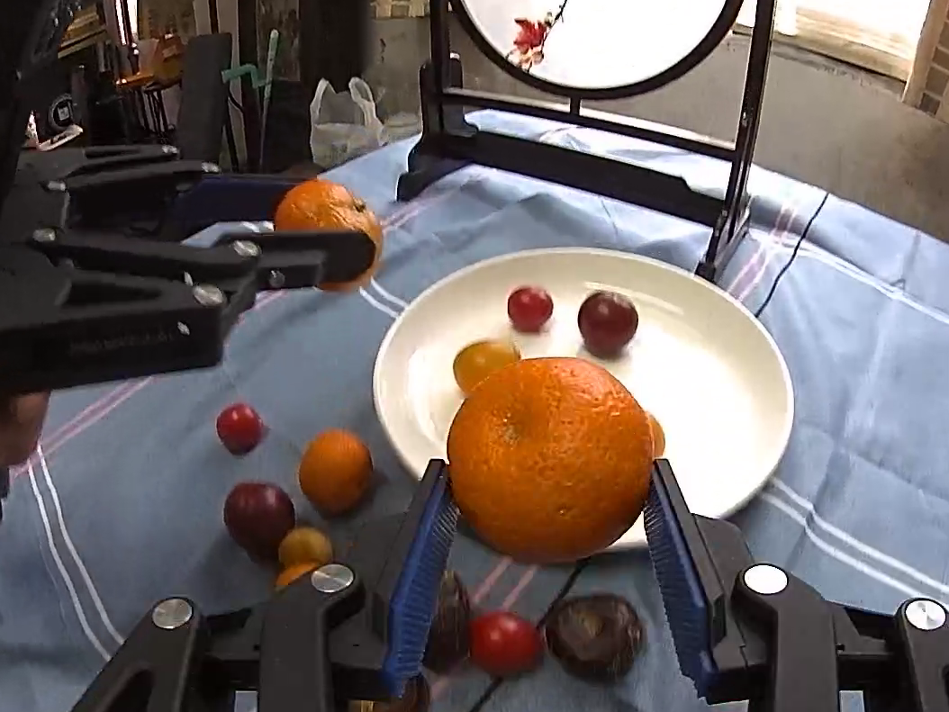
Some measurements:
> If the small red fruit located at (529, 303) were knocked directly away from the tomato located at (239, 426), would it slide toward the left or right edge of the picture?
Right.
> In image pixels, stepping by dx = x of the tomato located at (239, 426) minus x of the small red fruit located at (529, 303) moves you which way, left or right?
Left.
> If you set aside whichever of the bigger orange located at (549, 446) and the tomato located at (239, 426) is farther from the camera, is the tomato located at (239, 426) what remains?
No.
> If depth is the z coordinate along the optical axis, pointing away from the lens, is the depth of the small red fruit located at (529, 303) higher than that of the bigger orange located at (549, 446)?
Yes.
